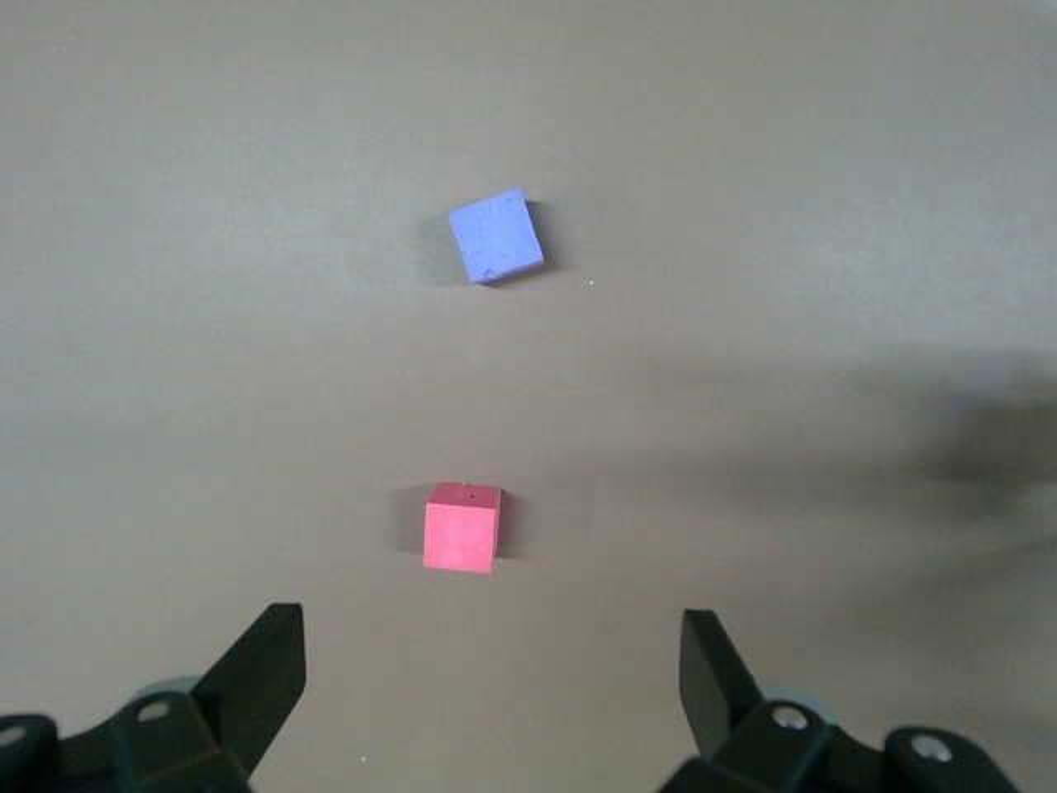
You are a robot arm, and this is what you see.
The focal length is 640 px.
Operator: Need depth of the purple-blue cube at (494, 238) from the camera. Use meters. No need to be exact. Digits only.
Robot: 0.51
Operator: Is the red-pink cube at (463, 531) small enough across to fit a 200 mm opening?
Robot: yes
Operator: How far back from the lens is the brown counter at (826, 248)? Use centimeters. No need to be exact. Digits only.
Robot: 56
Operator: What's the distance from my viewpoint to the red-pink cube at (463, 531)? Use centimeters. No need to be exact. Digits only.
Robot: 55
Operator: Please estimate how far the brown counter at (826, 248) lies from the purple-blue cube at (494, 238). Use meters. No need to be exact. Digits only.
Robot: 0.29
